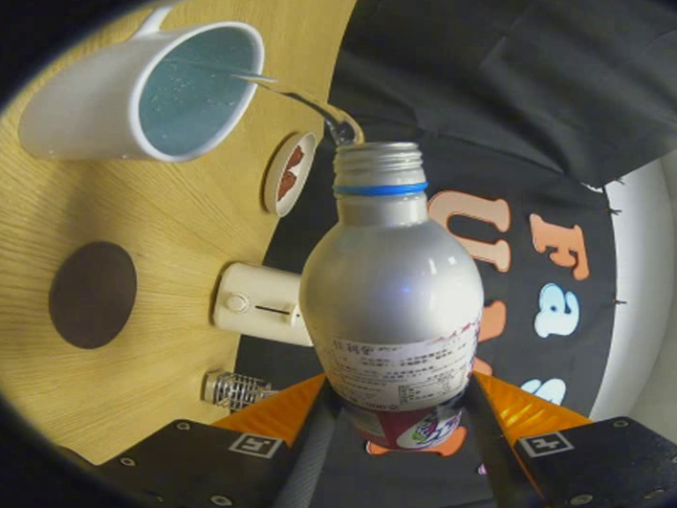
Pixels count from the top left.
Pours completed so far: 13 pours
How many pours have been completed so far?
13 pours
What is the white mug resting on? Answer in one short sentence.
The white mug is on the wood-grain tabletop.
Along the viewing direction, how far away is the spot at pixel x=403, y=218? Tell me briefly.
Looks like 93 millimetres.
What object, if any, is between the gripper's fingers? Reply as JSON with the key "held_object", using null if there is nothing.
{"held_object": "silver bottle"}
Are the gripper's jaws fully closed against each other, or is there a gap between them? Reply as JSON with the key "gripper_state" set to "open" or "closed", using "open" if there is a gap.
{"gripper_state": "open"}
